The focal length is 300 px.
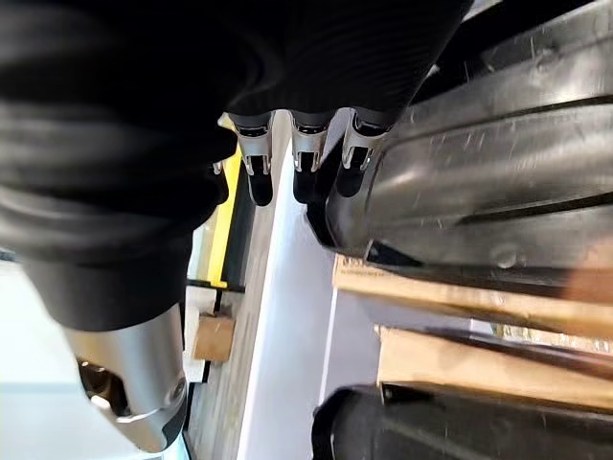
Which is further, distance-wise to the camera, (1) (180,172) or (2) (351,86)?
(2) (351,86)

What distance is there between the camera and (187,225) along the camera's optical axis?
2.40 inches

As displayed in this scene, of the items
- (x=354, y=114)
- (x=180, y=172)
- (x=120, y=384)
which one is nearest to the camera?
(x=180, y=172)

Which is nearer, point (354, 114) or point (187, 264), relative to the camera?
point (187, 264)

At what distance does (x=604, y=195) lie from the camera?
152 millimetres

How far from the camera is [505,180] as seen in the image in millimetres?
188

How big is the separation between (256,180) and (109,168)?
120 millimetres

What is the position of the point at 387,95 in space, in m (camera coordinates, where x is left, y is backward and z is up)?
(-0.026, -0.082, 0.041)

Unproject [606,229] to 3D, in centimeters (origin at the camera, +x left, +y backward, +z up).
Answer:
(-15.5, -14.8, 0.8)

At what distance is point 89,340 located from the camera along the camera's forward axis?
6.7cm

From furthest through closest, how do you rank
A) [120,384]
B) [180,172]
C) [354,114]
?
[354,114] → [120,384] → [180,172]

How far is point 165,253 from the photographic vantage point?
0.206ft

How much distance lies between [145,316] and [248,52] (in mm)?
58

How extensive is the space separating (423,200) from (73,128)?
0.226m

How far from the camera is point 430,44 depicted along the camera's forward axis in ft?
0.221

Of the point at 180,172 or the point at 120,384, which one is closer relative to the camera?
the point at 180,172

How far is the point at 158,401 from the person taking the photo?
8.4 cm

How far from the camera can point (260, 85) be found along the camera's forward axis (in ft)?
0.211

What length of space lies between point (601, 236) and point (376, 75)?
0.514 feet

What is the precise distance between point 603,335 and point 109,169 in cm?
20.4

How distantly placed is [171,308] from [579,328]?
0.594ft

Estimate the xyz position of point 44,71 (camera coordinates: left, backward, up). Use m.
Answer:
(0.033, -0.040, 0.023)

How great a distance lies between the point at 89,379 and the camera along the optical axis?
0.244 feet
